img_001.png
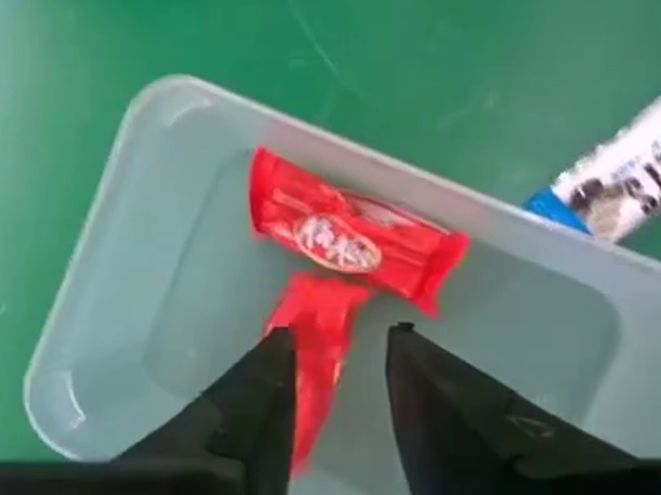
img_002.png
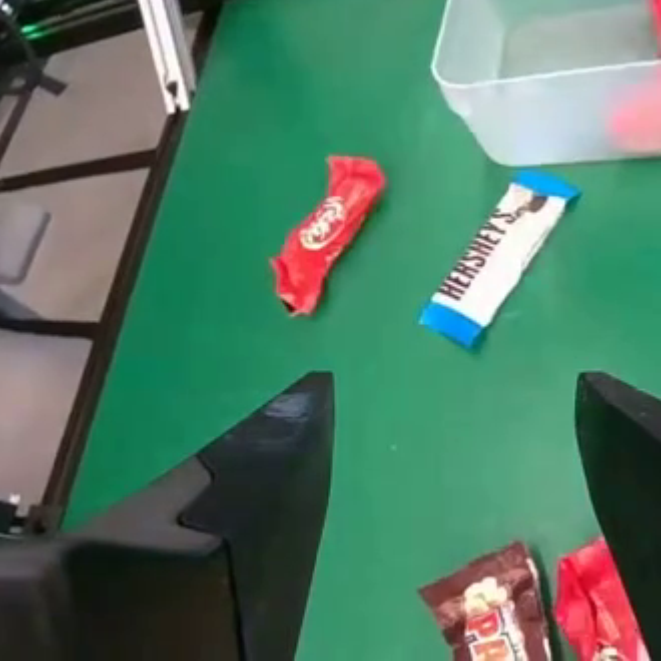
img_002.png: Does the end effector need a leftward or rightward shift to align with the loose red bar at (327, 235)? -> Confirmed: left.
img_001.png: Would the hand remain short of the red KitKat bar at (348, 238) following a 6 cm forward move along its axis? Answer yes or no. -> yes
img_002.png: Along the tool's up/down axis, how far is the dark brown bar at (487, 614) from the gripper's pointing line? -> Offset is 12.6 cm down.
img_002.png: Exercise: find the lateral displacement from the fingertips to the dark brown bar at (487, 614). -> Maybe 1.6 cm to the right.
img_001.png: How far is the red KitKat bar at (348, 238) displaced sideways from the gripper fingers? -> 1.0 cm to the right, roughly.
